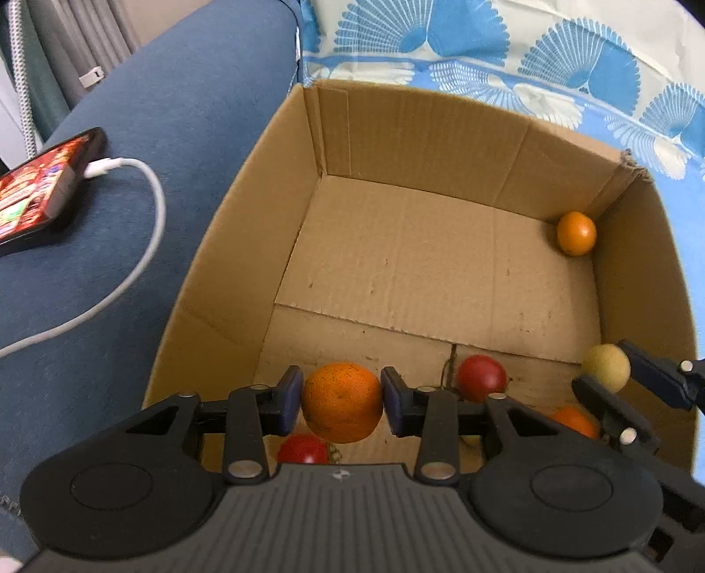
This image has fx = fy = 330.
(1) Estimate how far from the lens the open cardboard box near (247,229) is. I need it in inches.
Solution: 7.3 inches
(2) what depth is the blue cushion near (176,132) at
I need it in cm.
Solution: 18.7 centimetres
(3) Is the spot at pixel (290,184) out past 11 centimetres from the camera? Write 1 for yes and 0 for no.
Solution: 1
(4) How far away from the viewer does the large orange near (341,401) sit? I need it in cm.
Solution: 12.6 centimetres
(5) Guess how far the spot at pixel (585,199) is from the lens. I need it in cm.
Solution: 21.3 centimetres
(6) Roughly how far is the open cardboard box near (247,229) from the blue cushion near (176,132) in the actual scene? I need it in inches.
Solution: 3.8 inches
